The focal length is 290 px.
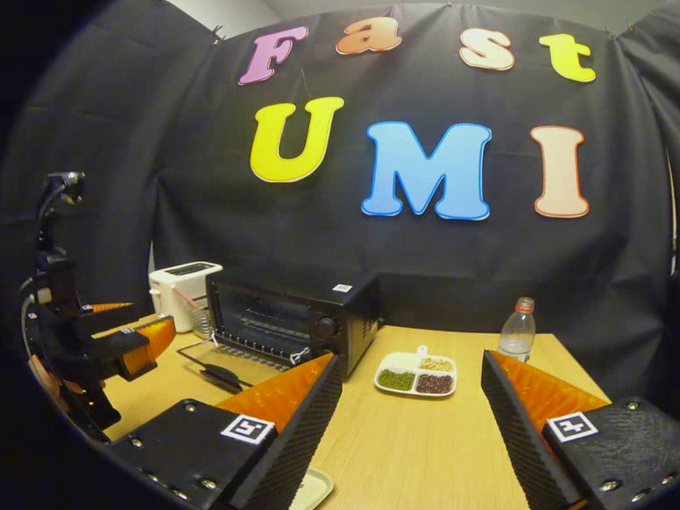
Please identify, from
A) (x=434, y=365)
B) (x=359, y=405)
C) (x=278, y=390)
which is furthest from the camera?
(x=434, y=365)

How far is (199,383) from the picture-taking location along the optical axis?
0.413 metres

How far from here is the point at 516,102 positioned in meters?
0.532

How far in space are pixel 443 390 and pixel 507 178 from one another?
558 millimetres

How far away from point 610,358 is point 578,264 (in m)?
0.383

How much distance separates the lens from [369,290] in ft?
1.826

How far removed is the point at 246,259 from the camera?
32.53 inches

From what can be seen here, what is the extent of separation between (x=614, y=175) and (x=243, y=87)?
1.220 metres

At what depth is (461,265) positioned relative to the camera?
629 mm

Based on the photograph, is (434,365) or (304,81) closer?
(434,365)

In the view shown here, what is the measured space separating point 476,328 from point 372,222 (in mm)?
409

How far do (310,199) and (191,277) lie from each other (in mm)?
387

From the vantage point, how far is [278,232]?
0.778 m

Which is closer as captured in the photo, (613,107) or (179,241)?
(613,107)

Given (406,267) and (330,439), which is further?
(406,267)

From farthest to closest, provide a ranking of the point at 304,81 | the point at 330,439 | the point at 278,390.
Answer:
the point at 304,81, the point at 330,439, the point at 278,390

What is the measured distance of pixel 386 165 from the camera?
0.659 m

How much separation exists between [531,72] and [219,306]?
1.048 m

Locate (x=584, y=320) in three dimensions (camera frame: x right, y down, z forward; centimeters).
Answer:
(63.1, 21.7, 52.1)

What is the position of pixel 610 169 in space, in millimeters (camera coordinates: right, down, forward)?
(707, -261, 455)

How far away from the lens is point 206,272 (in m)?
0.665

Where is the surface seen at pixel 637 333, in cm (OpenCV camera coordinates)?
(83.7, 29.5, 44.0)

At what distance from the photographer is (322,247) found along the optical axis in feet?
2.427
